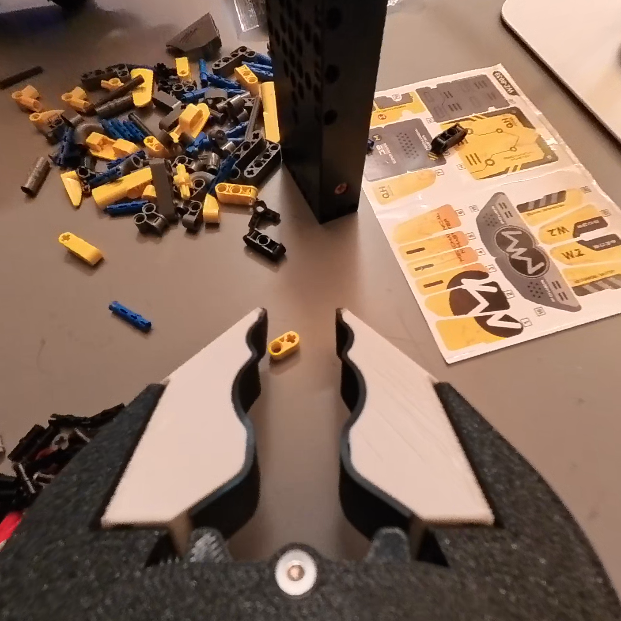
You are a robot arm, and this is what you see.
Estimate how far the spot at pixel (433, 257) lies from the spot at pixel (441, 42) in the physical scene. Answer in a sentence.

That's roughly 190 millimetres.

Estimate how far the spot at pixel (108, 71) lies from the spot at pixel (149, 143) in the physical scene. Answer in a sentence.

That's roughly 84 millimetres.

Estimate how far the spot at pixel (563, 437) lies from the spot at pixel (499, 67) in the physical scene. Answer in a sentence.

That's roughly 253 millimetres.

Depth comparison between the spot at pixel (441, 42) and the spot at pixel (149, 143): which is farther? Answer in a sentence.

It's the spot at pixel (441, 42).

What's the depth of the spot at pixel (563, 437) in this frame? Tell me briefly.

Close to 148 millimetres.

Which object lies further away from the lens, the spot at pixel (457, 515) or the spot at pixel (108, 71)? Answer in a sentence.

That's the spot at pixel (108, 71).

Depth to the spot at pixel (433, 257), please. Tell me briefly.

194 millimetres or so.

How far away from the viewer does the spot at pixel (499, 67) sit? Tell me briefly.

Depth: 270 millimetres.

